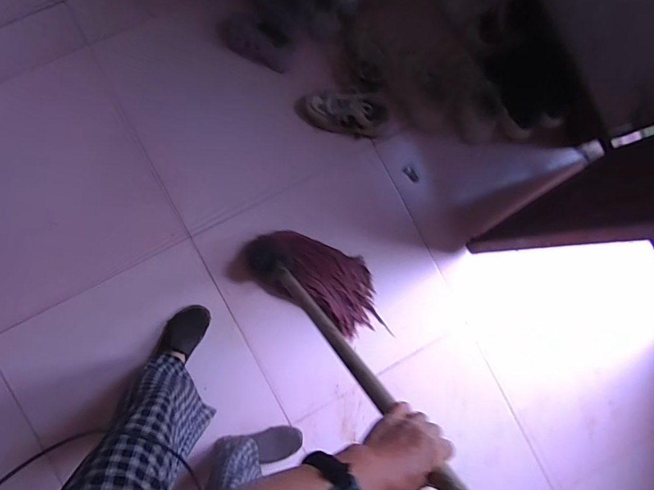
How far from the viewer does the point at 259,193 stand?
49.62 inches

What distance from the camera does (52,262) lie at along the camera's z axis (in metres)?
1.13

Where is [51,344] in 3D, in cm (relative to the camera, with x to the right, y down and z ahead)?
(-76.7, 27.7, 106.5)

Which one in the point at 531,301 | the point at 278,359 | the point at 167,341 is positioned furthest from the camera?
the point at 531,301

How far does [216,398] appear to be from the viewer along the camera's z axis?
1.11m

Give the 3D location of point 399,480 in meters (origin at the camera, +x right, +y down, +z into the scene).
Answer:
(0.074, 0.245, 0.426)

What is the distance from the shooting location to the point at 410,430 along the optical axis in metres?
0.47

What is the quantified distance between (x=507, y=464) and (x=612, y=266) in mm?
654

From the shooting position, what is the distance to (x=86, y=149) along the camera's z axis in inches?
45.49

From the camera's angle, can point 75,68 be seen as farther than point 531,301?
No

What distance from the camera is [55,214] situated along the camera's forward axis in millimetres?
1143

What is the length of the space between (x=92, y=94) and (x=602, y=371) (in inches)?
66.67

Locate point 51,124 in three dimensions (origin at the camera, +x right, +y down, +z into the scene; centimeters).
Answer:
(-78.0, -33.9, 110.5)

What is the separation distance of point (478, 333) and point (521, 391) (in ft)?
0.69

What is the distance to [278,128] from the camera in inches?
51.43

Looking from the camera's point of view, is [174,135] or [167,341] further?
[174,135]

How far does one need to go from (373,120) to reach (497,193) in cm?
57.7

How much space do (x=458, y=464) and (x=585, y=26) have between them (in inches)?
47.62

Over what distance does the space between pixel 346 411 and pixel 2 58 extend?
1.31 meters

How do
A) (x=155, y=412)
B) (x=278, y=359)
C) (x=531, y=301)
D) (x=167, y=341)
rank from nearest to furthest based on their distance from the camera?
(x=155, y=412) < (x=167, y=341) < (x=278, y=359) < (x=531, y=301)

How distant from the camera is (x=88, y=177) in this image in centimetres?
117.0

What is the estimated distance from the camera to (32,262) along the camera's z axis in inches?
43.51
